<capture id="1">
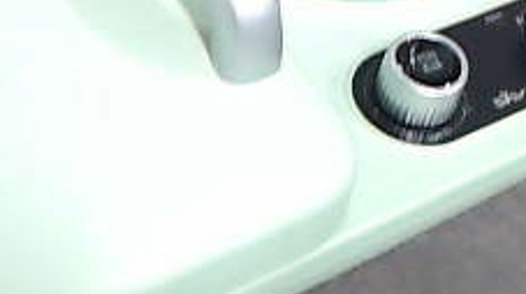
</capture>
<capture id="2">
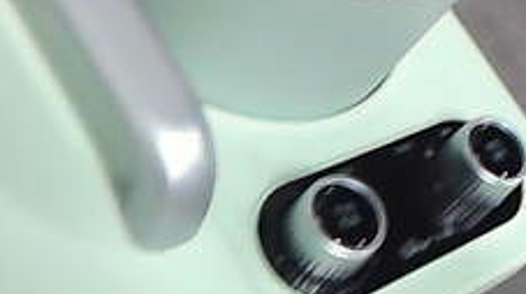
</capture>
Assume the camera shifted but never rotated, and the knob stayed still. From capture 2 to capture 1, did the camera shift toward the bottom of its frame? yes
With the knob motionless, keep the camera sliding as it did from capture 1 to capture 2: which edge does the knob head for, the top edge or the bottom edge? the bottom edge
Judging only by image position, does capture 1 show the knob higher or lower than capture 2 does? higher
